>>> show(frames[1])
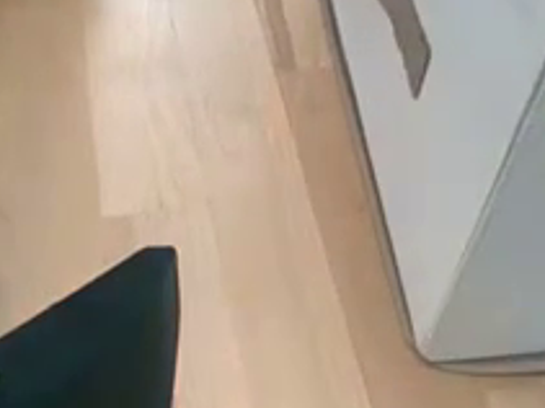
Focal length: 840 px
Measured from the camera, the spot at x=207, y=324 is 35.8 centimetres away.
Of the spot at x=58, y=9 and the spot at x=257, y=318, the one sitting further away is the spot at x=58, y=9.
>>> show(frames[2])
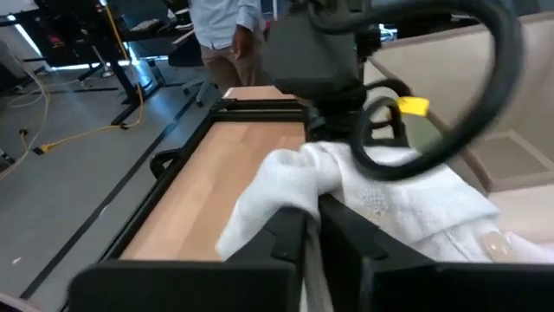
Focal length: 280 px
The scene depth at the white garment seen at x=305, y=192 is 9.5 centimetres.
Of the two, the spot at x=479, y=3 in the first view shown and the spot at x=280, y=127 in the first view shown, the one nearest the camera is the spot at x=479, y=3 in the first view shown.
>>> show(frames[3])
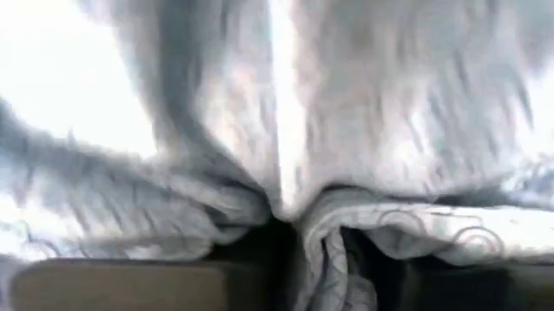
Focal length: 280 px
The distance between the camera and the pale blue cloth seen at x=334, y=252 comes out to 7.2 centimetres.
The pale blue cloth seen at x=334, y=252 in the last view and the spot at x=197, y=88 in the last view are 5.5 centimetres apart.
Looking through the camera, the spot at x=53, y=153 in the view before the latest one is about 273.7 centimetres away.
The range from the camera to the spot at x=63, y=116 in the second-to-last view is 339.7 centimetres.
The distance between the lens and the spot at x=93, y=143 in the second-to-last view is 277.0 centimetres.
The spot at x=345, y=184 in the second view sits 10.6 centimetres from the camera.
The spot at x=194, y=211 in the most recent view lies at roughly 7.3 centimetres from the camera.
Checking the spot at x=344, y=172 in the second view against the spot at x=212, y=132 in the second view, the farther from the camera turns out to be the spot at x=212, y=132 in the second view.
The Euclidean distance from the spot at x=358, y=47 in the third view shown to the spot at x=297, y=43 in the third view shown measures 1.5 centimetres.
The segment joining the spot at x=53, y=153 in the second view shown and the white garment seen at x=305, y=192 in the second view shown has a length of 346.7 centimetres.
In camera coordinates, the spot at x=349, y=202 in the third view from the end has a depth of 40.7 centimetres.
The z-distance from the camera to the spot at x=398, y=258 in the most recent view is 6.1 centimetres.
